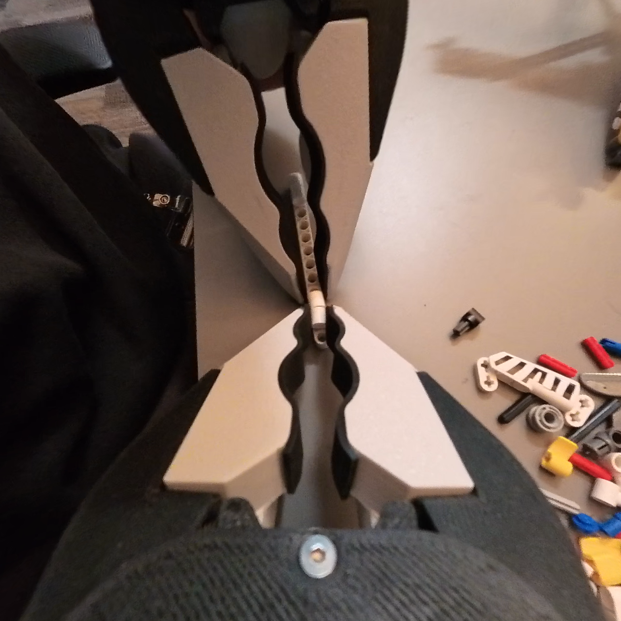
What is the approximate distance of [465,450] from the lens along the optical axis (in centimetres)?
6.7

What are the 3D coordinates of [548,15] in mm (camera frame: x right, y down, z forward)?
(163, -199, 231)

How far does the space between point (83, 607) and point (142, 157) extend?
1.195 ft

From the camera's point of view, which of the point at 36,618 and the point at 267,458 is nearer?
the point at 36,618

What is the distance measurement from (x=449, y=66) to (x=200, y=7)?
187 millimetres

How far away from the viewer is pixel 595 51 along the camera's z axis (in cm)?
21.5

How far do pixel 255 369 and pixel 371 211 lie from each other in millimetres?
129

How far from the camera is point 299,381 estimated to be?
0.108 metres

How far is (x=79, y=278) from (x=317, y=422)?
158 mm

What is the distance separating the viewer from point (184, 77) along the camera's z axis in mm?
108

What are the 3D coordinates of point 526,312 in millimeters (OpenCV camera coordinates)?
(107, 2, 155)

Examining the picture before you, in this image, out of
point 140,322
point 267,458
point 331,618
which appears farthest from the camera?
point 140,322

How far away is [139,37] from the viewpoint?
0.102 metres

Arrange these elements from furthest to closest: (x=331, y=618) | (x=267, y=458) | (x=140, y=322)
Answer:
(x=140, y=322), (x=267, y=458), (x=331, y=618)

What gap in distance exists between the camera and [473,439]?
0.230 feet

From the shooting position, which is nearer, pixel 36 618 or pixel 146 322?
pixel 36 618

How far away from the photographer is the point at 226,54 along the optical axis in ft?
0.397

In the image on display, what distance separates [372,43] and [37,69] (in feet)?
1.175

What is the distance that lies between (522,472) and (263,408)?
0.059 metres

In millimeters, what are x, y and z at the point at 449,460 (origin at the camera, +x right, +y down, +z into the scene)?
(30, 33, 65)

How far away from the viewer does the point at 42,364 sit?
16.6 cm

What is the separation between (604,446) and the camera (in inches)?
4.86
